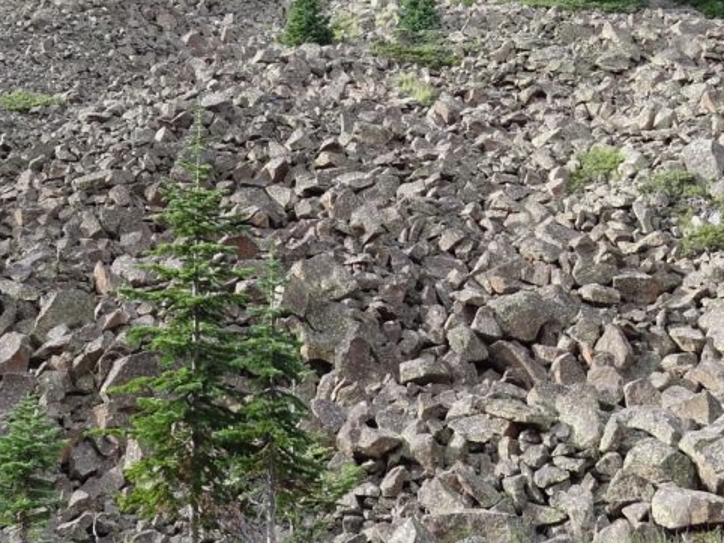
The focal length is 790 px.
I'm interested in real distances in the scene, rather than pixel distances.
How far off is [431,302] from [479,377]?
83.1 inches

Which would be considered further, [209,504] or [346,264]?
[346,264]

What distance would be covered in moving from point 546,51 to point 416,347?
629 inches

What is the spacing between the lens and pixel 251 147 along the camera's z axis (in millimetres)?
20360

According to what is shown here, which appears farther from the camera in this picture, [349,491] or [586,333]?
[586,333]

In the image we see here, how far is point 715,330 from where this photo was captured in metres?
14.0

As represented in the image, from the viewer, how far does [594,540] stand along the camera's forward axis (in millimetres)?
9286

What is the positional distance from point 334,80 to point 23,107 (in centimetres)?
957

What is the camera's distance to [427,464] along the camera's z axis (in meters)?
11.7

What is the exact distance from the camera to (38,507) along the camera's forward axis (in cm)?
1013

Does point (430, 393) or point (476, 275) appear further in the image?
point (476, 275)

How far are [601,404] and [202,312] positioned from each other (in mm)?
7076

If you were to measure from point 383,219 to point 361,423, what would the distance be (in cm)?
592

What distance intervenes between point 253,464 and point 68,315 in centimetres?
840

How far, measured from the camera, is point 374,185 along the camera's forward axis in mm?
18708

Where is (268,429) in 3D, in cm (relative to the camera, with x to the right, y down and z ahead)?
(-98, 162, 834)

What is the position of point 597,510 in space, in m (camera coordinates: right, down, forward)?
(3.03, 3.06, 10.52)

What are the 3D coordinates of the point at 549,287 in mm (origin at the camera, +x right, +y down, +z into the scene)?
(3625, 269, 15456)

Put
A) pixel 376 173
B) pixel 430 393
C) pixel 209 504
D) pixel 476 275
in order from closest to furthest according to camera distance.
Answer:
1. pixel 209 504
2. pixel 430 393
3. pixel 476 275
4. pixel 376 173

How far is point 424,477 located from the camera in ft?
38.2

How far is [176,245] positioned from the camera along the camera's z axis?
8.59m

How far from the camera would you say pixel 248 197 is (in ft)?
60.5

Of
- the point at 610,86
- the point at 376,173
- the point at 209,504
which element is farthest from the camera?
the point at 610,86
